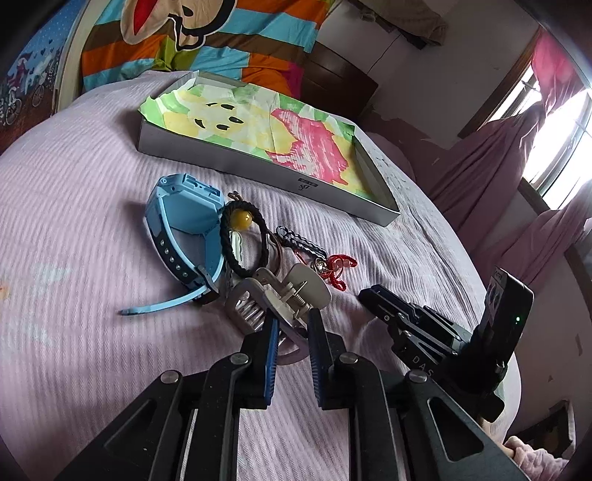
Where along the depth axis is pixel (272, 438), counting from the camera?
9.3 centimetres
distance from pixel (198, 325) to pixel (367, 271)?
17.2 centimetres
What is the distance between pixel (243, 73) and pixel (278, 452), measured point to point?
129.1 centimetres
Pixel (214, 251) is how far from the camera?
13.9 centimetres
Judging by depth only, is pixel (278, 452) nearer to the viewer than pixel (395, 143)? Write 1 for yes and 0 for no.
1
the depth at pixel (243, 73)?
84.0 centimetres
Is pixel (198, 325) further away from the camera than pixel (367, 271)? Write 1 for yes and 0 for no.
0
